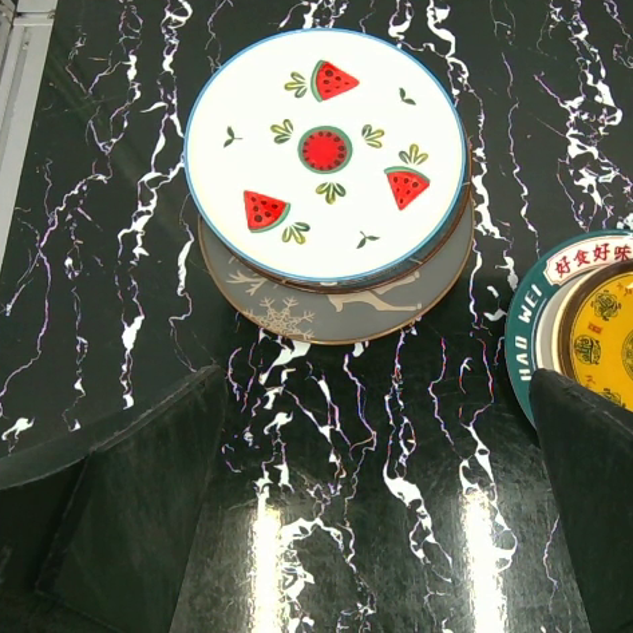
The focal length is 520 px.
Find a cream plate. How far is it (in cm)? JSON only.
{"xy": [325, 151], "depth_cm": 39.6}
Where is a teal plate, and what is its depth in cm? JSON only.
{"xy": [593, 250], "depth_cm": 41.6}
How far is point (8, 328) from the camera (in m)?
0.402
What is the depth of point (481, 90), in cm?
48.7
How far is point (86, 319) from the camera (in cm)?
40.6
